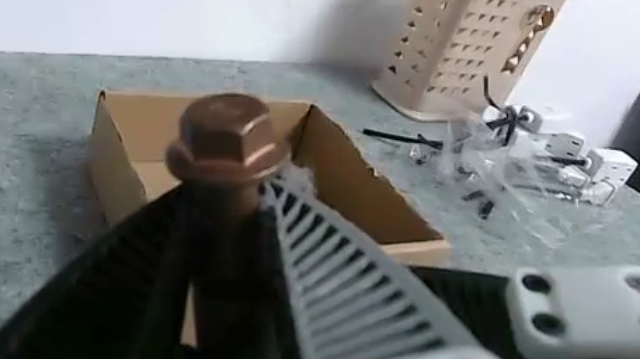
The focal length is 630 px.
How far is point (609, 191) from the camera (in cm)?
65.0
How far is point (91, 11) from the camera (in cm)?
59.6
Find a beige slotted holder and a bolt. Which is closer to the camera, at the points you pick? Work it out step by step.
Beige slotted holder: at (472, 20), depth ≈ 67.1 cm
Bolt: at (226, 138), depth ≈ 11.0 cm
Compare the depths: 11.0 < 67.1
Closer to the camera: bolt
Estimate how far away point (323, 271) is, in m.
0.100
